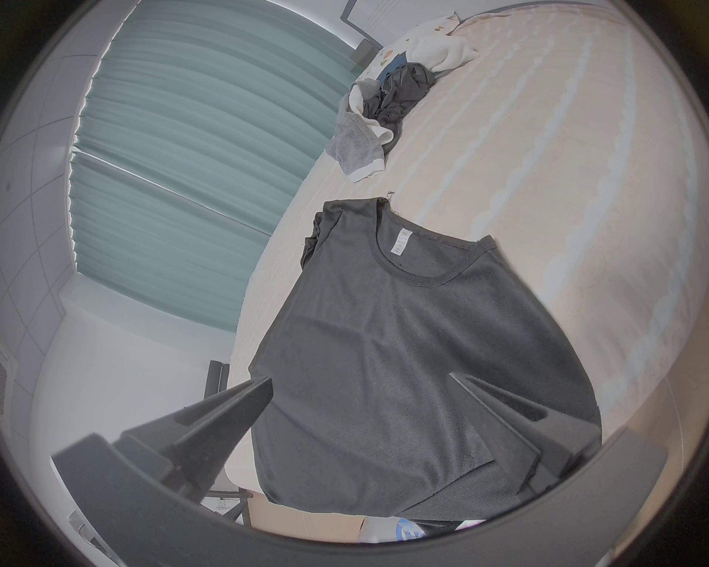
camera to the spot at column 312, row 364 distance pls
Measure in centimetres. It's roughly 27.1 centimeters from the lens.
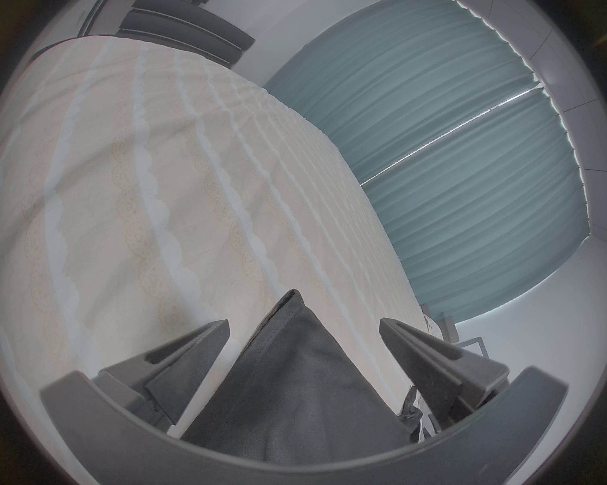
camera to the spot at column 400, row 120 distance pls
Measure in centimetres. It's roughly 99.5 centimeters from the lens.
